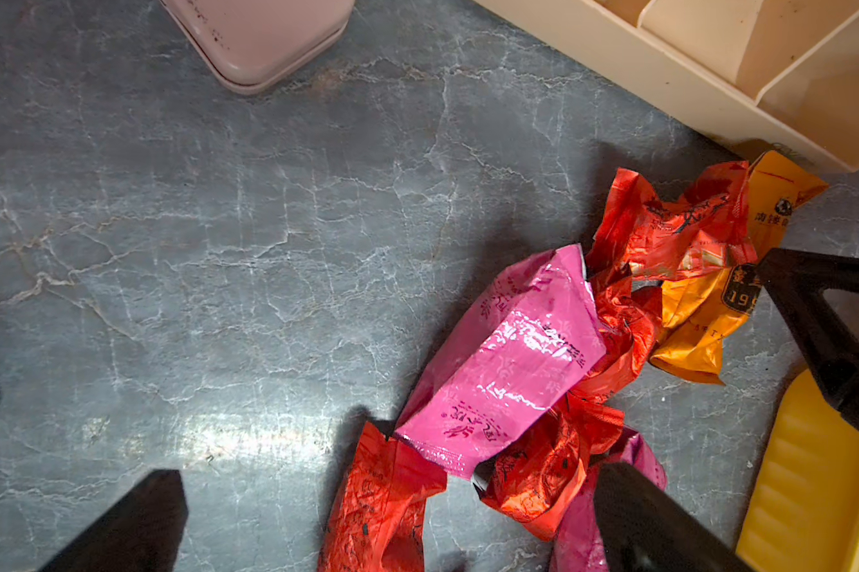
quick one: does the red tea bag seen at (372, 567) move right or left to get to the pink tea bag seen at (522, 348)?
right
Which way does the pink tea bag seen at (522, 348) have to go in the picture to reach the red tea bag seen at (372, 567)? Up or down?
down
